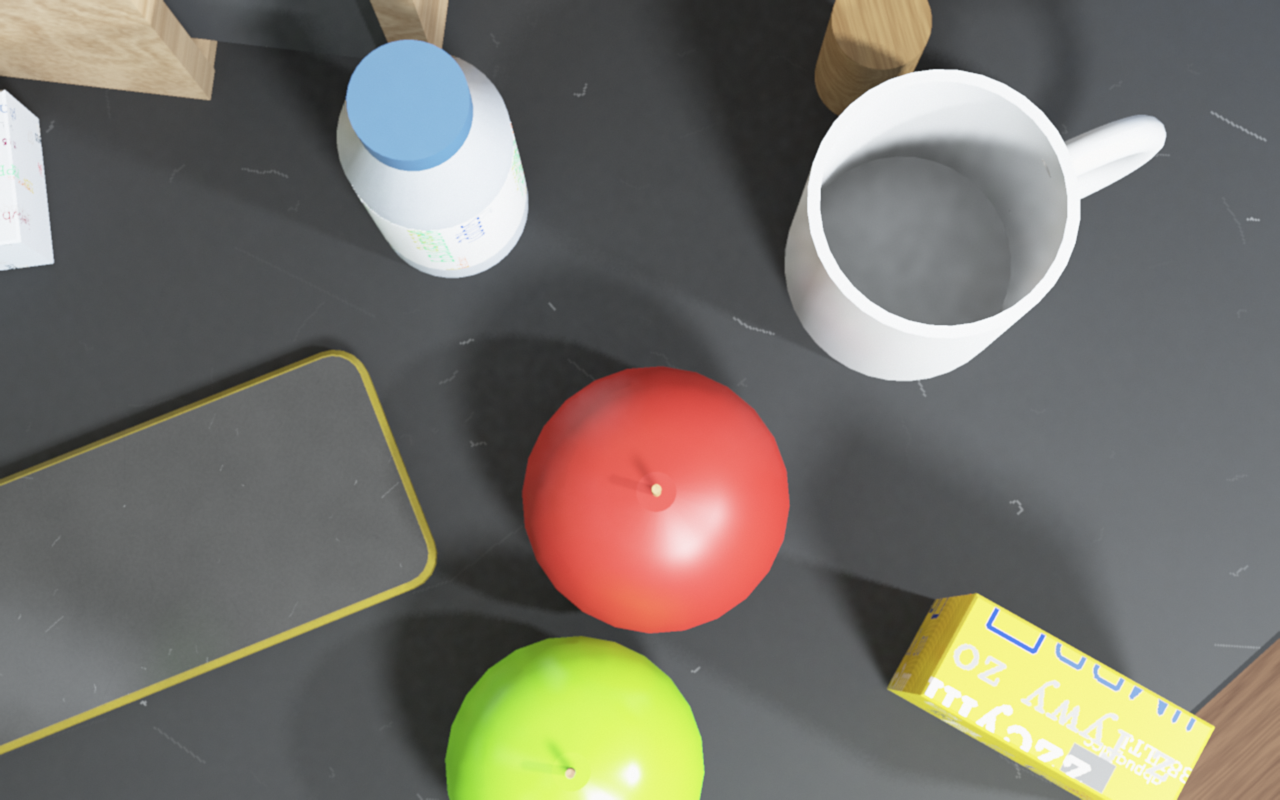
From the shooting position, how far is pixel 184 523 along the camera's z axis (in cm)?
66.8

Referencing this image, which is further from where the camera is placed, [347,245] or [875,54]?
[347,245]

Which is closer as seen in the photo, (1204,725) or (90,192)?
(1204,725)

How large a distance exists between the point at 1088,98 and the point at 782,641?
188 millimetres

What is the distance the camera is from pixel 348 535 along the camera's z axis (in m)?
0.67

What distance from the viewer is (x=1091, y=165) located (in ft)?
1.98

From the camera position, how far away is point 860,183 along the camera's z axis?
68.3 centimetres

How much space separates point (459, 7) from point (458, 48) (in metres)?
0.01

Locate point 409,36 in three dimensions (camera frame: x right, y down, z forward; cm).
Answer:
(-6.5, -10.2, 64.2)

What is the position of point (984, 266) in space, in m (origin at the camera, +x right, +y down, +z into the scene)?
(0.103, -0.040, 0.680)

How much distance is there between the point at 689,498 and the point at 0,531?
20.9 cm

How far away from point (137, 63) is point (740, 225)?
0.18 metres

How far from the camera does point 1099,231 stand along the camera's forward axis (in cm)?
68.6

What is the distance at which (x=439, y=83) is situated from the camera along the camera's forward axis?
21.91 inches

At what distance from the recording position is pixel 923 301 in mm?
679

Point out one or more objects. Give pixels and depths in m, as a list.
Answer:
- mug (942, 219): 0.682 m
- cylinder (869, 47): 0.627 m

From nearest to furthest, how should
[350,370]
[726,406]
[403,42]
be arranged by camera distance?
[403,42]
[726,406]
[350,370]

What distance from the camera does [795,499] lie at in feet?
2.22
